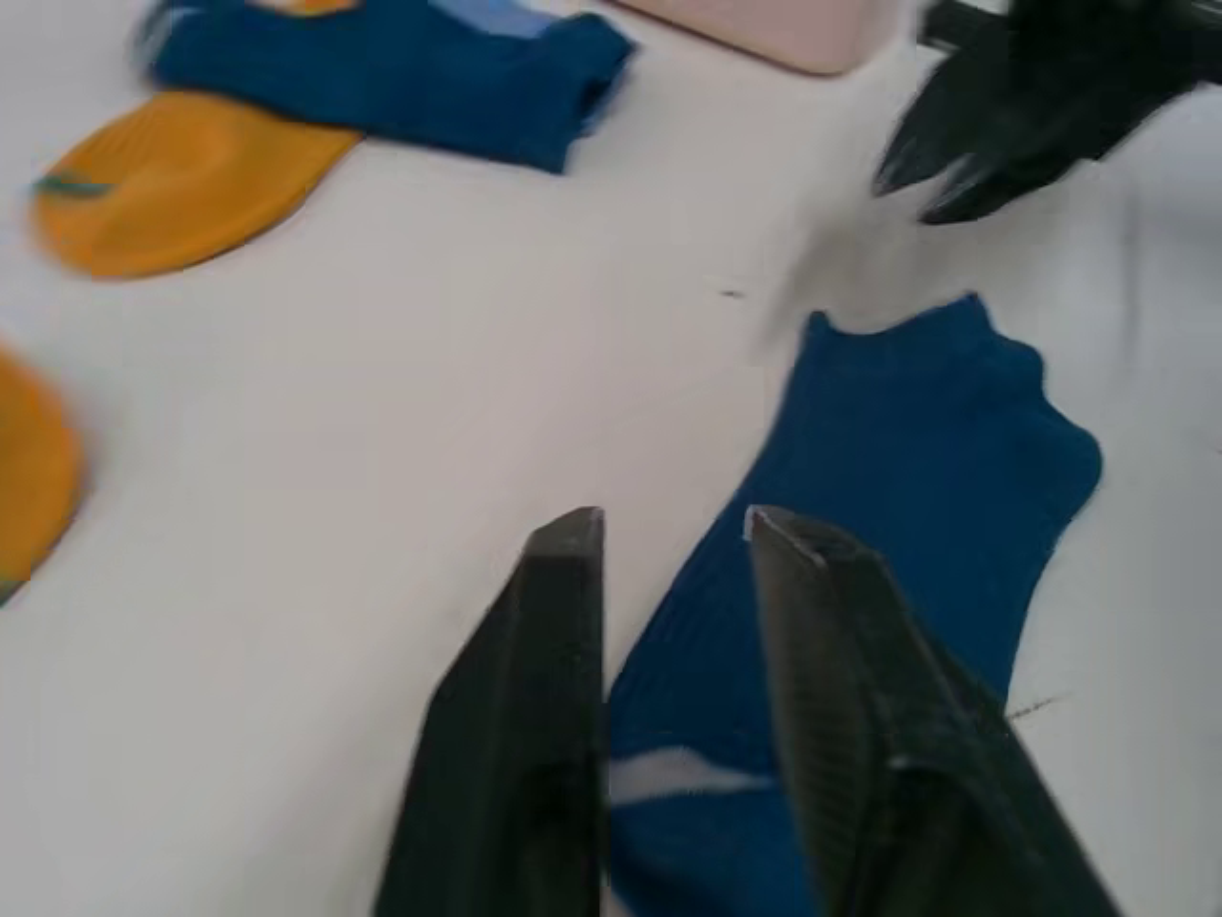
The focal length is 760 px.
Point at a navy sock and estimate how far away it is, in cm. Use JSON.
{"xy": [384, 67], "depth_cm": 30.2}
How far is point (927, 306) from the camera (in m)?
0.264
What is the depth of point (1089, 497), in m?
0.219
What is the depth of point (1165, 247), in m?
0.315
